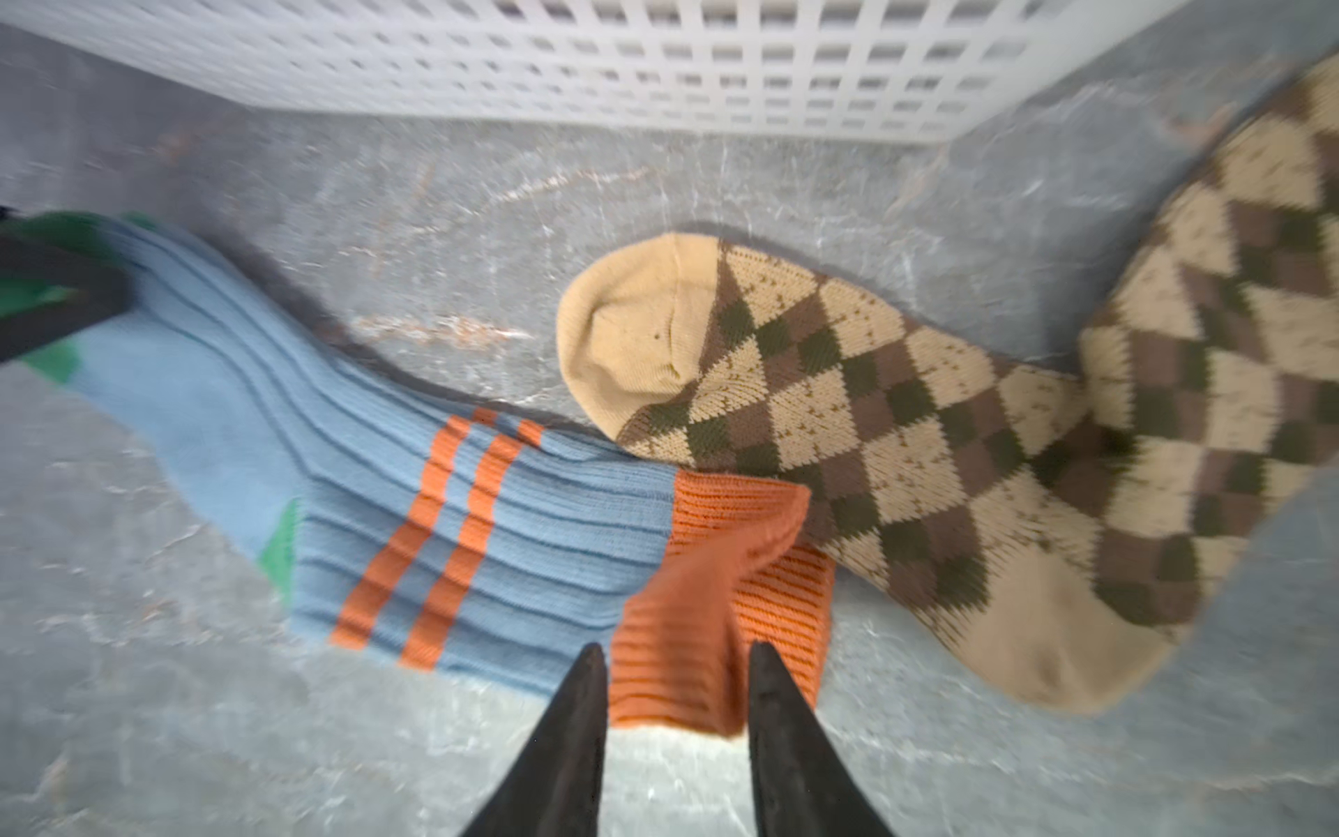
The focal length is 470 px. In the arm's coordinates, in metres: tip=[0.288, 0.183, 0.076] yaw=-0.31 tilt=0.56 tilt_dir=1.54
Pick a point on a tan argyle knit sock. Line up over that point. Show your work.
Tan argyle knit sock: at (1048, 507)
Where the gripper would land: (707, 585)
Gap right in the picture ≈ 0.097 m
Gap up in the picture ≈ 0.028 m
Picture right, in the arm's axes = (cos(yaw), sin(yaw)) = (cos(-0.31), sin(-0.31)) = (0.952, -0.305)
Picture up, in the arm's axes = (-sin(yaw), cos(yaw)) = (0.305, 0.952)
Move = gap right × picture right + gap up × picture up = 0.097 × (0.952, -0.305) + 0.028 × (0.305, 0.952) = (0.101, -0.003) m
Target = tip + move = (0.288, 0.183) + (0.101, -0.003) = (0.389, 0.180) m
Length of the move = √(0.101² + (-0.003)²) = 0.101 m
Lined up already (within 0.02 m)? 0.101 ≥ 0.02, so no
